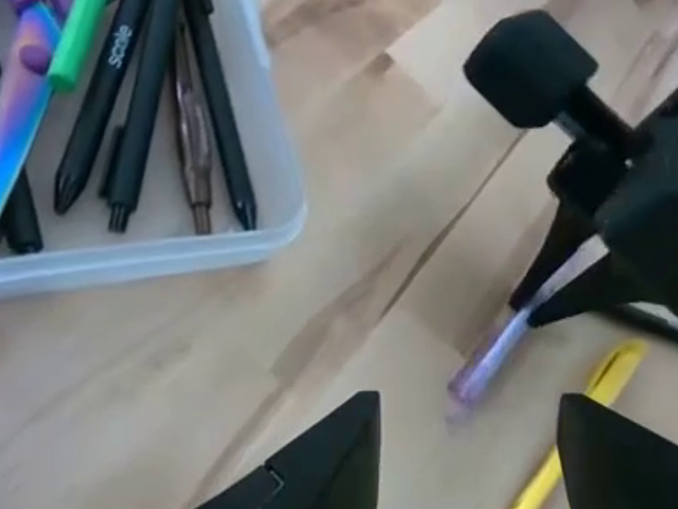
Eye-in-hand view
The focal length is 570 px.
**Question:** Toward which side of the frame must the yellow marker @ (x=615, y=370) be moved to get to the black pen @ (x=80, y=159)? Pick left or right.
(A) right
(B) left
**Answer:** B

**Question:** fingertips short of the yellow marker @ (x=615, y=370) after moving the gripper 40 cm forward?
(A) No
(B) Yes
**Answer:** A

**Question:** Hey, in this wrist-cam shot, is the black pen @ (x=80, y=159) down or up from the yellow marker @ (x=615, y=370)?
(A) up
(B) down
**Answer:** A

